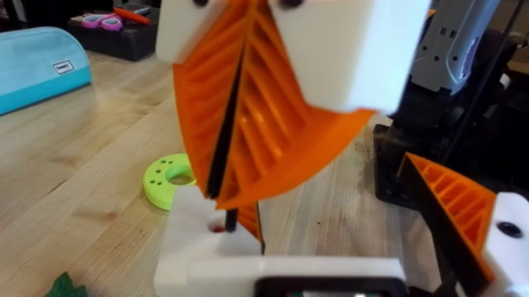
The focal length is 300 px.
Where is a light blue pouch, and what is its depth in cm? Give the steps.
Pixel: (33, 66)
Endpoints: (34, 28), (46, 99)
Span in the image = √((46 - 34)² + (99 - 28)²) = 72 px
Physical span ≈ 11.3 cm
Distance from the camera = focal length × physical span / span in the image = 300 × 11.3 / 72 = 47.1 cm
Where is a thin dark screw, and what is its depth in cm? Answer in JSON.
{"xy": [230, 220], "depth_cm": 10.4}
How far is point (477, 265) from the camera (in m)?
0.092
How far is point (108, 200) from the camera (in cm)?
35.7
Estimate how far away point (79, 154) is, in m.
0.414
